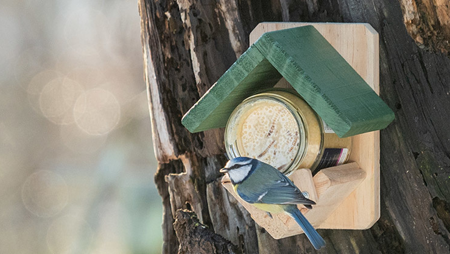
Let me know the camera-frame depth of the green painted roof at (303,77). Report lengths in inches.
30.0in.
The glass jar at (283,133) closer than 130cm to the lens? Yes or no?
Yes.
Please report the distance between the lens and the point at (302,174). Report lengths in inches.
30.3in.
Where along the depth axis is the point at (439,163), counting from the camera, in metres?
0.805m.
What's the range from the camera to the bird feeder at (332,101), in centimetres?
75.0cm.
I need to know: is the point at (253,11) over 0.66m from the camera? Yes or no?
Yes.
